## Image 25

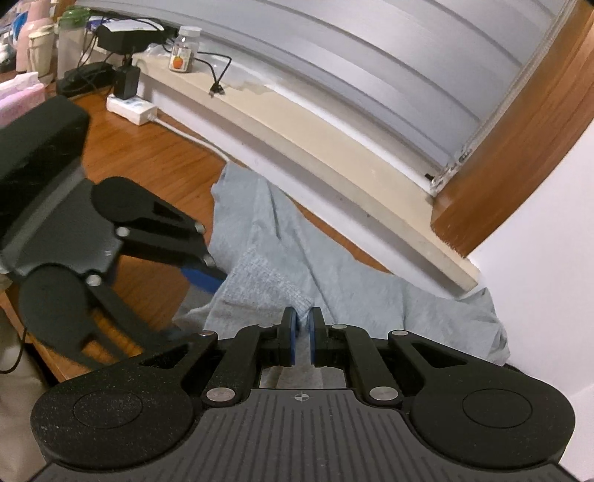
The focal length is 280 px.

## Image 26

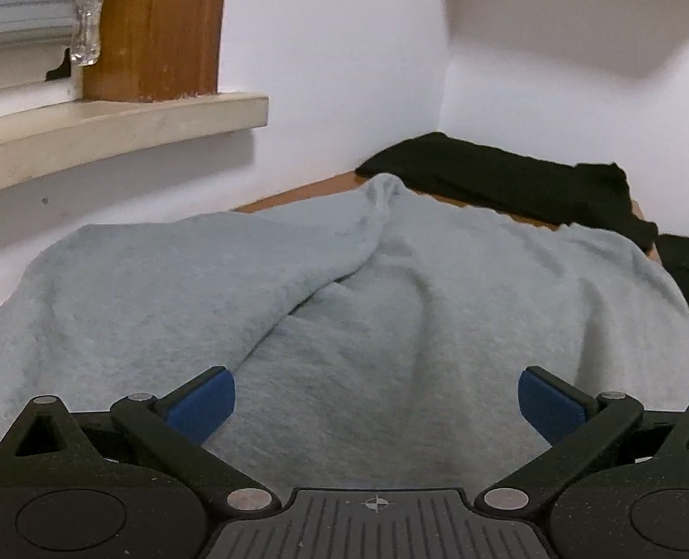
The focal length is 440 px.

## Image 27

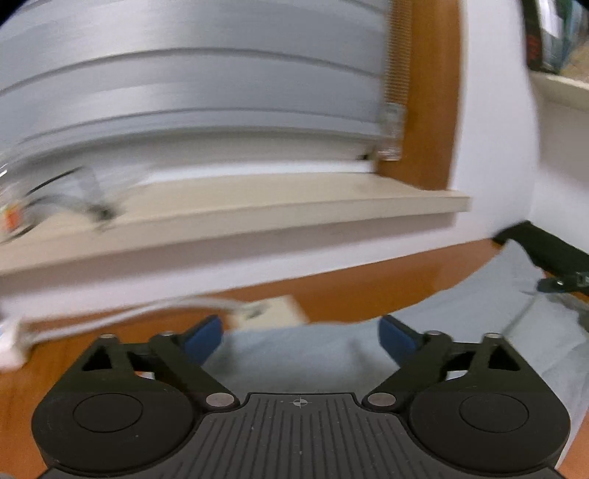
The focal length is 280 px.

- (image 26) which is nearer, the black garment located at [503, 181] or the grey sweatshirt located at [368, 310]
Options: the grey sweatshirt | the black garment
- the grey sweatshirt
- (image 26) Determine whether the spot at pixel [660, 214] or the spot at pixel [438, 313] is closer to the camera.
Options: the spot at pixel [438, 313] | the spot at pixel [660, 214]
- the spot at pixel [438, 313]
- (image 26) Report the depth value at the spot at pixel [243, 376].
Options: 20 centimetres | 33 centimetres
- 20 centimetres
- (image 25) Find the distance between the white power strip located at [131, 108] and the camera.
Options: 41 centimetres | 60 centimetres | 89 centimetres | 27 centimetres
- 41 centimetres
